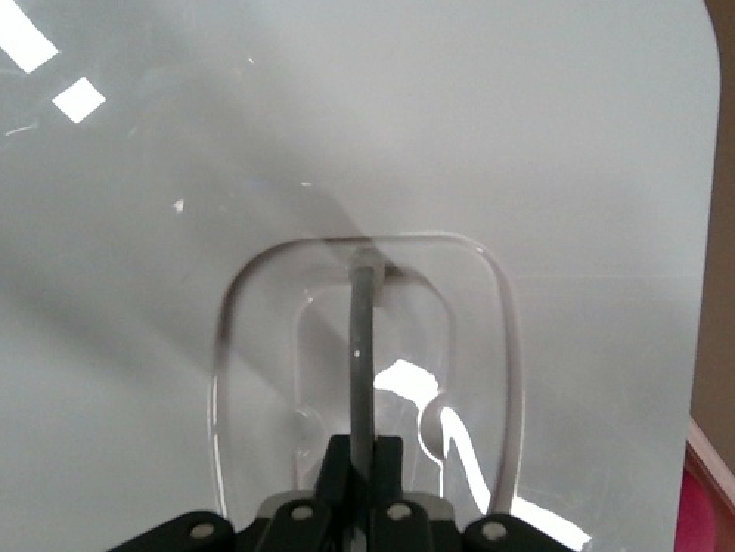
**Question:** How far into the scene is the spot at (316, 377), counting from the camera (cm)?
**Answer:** approximately 17.7 cm

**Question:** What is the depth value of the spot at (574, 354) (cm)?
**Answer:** approximately 18.6 cm

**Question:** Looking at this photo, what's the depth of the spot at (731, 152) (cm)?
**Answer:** approximately 47.5 cm

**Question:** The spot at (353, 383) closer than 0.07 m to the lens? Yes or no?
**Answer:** no

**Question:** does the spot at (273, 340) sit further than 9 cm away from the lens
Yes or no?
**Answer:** yes

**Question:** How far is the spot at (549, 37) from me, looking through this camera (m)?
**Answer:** approximately 0.163 m

